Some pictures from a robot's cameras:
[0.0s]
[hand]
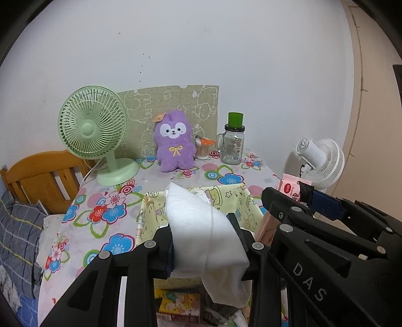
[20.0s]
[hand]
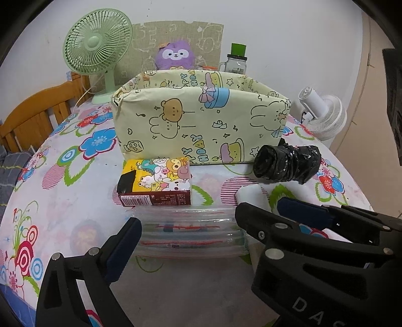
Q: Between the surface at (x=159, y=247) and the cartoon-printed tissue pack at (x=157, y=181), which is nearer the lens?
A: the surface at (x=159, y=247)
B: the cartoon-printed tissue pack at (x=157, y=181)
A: A
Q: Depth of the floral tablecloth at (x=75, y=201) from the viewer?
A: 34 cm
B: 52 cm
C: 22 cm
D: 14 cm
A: D
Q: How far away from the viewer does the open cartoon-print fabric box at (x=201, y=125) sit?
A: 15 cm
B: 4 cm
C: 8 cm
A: A
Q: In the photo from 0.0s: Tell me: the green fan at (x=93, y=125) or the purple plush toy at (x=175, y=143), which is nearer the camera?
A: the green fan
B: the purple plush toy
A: A
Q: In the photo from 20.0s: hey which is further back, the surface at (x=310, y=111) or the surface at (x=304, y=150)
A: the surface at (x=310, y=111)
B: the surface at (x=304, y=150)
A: A
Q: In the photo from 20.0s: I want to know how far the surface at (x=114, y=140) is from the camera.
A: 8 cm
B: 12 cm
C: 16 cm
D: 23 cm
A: D
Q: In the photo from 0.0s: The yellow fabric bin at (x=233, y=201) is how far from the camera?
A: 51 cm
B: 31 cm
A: B
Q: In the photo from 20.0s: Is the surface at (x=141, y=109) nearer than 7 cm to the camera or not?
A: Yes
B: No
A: B
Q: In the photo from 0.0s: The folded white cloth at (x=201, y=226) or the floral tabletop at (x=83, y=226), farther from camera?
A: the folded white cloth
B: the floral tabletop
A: B
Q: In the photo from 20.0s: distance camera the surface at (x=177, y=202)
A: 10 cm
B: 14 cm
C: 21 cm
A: B
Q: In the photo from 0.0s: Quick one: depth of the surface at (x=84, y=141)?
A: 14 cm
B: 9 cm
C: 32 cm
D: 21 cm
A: C
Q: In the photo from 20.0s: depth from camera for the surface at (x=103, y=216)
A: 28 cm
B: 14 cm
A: B
